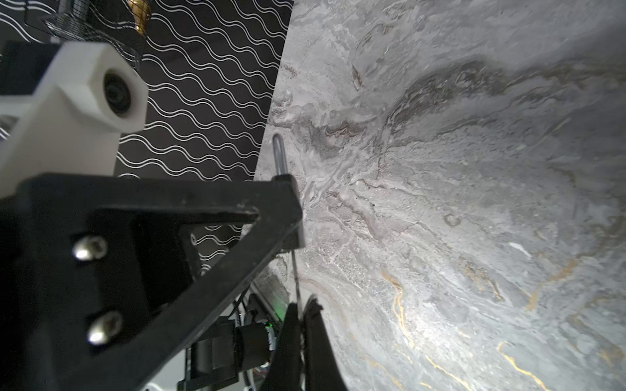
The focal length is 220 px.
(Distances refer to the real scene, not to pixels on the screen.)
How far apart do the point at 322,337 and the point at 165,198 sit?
0.07 metres

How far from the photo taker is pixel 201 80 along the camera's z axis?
0.53 meters

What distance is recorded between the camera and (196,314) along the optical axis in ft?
0.21

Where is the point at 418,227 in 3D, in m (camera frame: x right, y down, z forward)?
(0.126, 0.038, 0.237)

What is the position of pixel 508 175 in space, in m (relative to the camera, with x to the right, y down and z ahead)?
(0.176, -0.012, 0.186)

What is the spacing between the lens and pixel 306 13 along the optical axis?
49.9 centimetres

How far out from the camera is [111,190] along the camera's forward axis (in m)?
0.07

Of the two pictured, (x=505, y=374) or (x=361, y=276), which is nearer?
(x=505, y=374)

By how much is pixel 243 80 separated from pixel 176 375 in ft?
1.94

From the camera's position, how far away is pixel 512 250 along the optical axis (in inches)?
6.98

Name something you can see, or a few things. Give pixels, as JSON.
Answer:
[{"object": "key", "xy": [295, 277]}]

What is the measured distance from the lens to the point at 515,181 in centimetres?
18.2

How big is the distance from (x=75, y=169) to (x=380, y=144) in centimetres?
28.6

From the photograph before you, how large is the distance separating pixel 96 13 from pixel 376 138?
560 mm

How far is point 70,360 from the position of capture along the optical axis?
53 millimetres

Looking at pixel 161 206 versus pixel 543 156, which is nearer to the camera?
pixel 161 206

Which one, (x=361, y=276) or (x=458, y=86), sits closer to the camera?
(x=458, y=86)

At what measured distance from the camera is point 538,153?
0.571 feet
